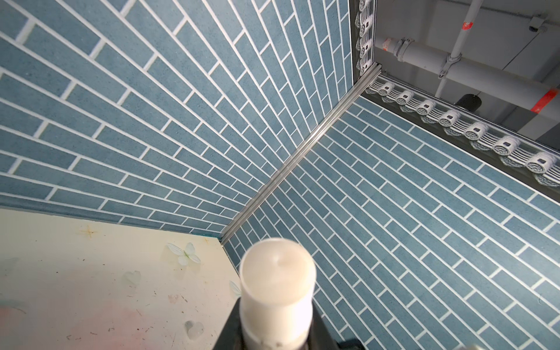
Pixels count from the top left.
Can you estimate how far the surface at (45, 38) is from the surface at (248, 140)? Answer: 436 millimeters
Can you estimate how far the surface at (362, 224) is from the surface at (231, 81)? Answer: 586 millimeters
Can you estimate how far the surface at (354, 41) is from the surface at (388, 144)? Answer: 347 millimeters
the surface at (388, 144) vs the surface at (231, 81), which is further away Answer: the surface at (388, 144)
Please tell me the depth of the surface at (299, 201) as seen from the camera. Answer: 800 millimeters
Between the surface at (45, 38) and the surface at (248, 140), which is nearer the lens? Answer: the surface at (45, 38)
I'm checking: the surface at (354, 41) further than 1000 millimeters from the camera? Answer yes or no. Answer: no
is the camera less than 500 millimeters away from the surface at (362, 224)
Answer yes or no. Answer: no
